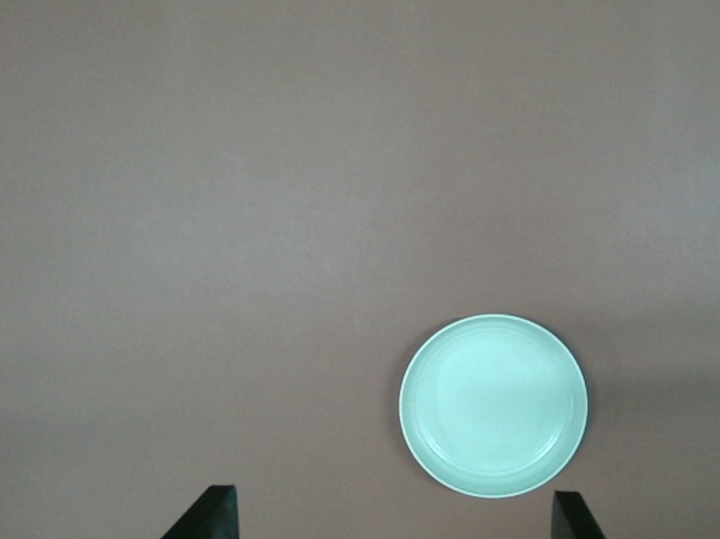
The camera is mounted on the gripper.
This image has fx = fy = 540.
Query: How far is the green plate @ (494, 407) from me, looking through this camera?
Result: The camera is 58.8 cm from the green plate @ (494, 407).
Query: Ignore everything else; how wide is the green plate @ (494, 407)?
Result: About 20.0 cm, judging by the image.
